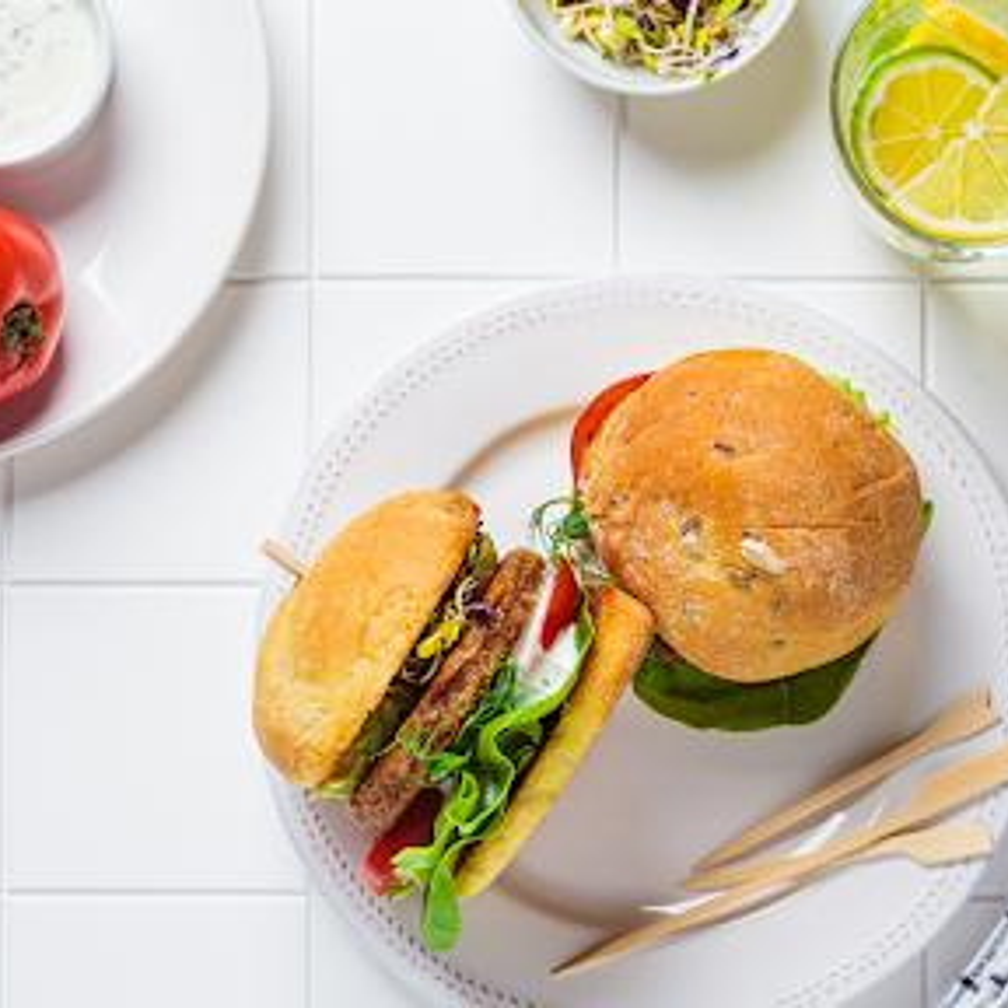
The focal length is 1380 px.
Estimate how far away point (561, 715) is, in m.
0.393
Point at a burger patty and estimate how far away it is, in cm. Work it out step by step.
Location: (453, 694)
Edges: (365, 831), (540, 558)
Size in the image = √((540 − 365)² + (831 − 558)²) = 324 px
True size ≈ 9.3 cm
Distance from the camera = focal length × true size ÷ size in the image = 1380 × 9.3 ÷ 324 = 39.6 cm
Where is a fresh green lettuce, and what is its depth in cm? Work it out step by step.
Location: (481, 799)
Edges: (421, 936), (586, 607)
Size in the image = √((586 − 421)² + (936 − 607)²) = 368 px
True size ≈ 10.5 cm
Distance from the camera = focal length × true size ÷ size in the image = 1380 × 10.5 ÷ 368 = 39.4 cm
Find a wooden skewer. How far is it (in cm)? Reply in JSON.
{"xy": [796, 866], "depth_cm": 45.9}
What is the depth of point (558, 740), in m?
0.392
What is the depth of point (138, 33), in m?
0.458
